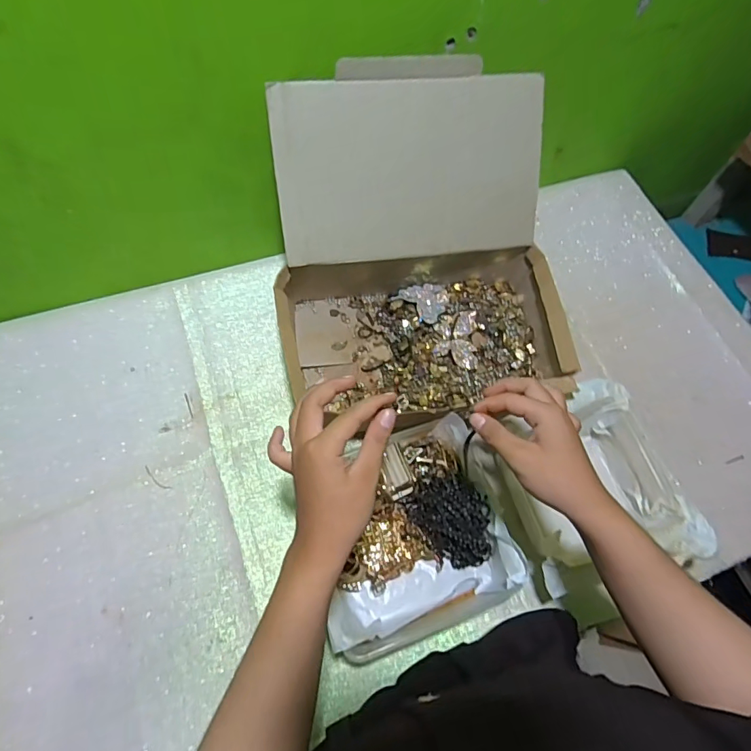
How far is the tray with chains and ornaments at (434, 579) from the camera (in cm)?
51.6
